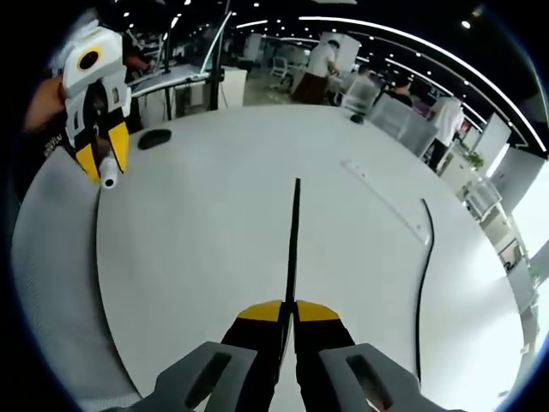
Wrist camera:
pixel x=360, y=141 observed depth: 61.1 cm.
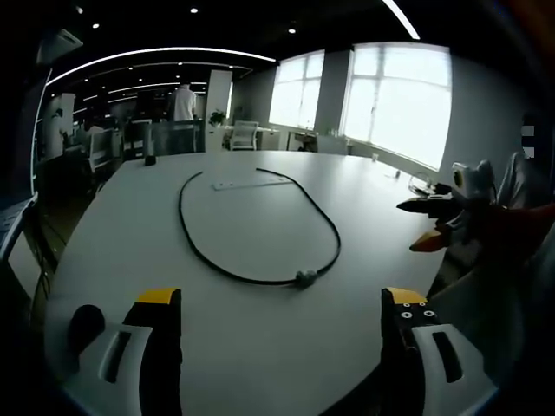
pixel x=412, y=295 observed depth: 7.9 cm.
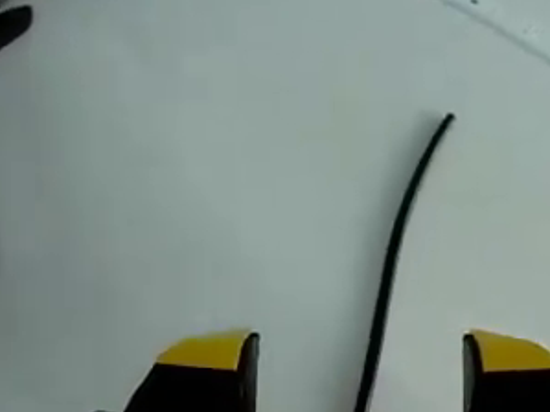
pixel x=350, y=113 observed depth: 26.0 cm.
